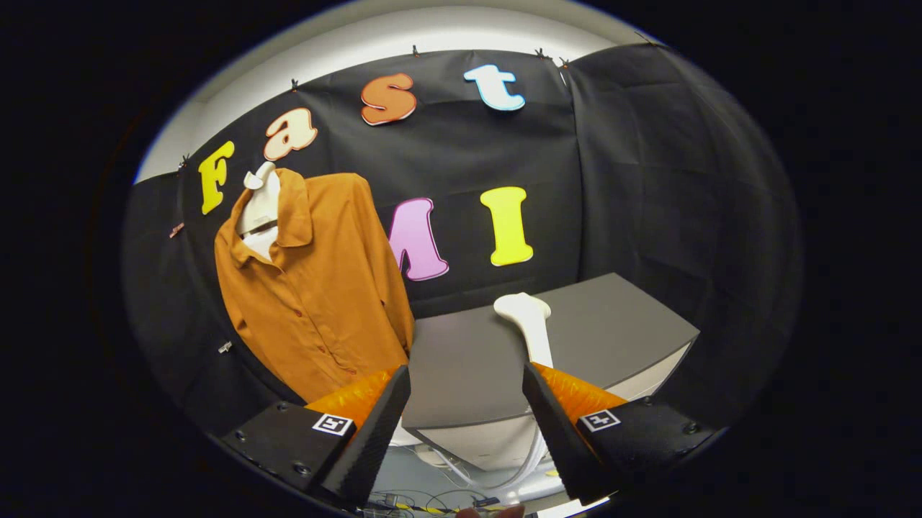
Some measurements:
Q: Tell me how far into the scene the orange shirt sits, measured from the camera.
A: 0.357 m
